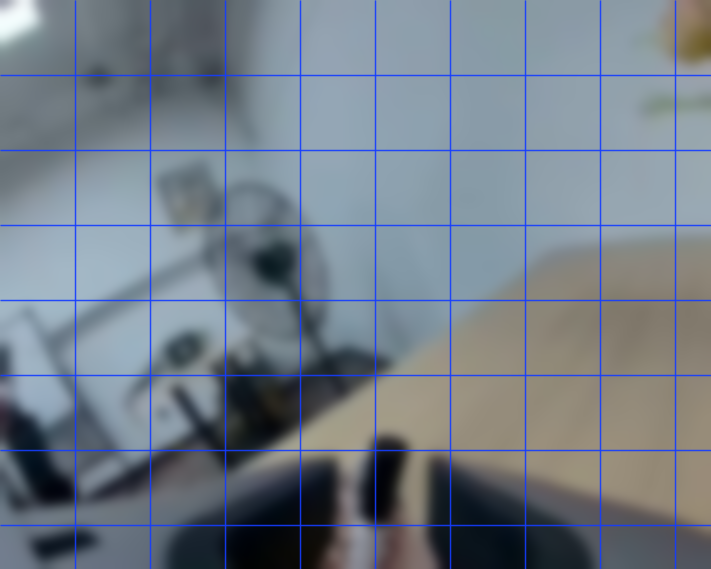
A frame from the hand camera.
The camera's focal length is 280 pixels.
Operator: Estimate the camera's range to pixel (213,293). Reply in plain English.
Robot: Around 8.0 feet.
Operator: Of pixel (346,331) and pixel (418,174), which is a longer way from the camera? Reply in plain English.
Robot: Probably pixel (346,331).
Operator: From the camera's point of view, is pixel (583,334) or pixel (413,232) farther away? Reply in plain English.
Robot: It's pixel (413,232).
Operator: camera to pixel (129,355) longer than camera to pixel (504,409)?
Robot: Yes
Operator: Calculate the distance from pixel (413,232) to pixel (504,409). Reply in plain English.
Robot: 3.5 feet or so.
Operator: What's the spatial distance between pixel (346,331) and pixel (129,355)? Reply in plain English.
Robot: That's roughly 6.4 feet.
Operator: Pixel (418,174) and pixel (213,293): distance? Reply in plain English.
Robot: ~6.9 feet
